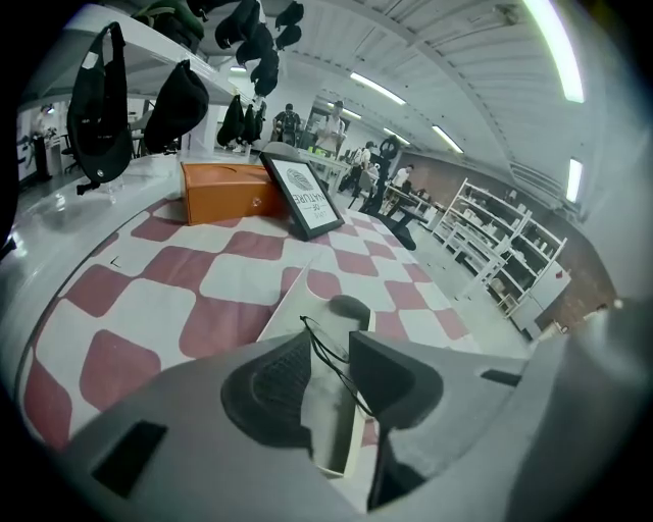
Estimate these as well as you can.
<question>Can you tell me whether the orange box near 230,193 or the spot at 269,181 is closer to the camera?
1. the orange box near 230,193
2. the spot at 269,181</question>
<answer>1.</answer>
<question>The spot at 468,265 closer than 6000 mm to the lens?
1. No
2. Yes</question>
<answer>2.</answer>
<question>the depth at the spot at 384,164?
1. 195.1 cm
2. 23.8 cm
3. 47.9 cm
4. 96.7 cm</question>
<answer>4.</answer>
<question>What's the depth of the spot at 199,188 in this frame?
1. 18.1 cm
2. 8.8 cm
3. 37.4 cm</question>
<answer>1.</answer>
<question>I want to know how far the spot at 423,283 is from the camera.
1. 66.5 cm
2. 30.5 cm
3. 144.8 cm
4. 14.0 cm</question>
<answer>2.</answer>
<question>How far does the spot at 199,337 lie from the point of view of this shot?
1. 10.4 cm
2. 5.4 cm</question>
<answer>1.</answer>
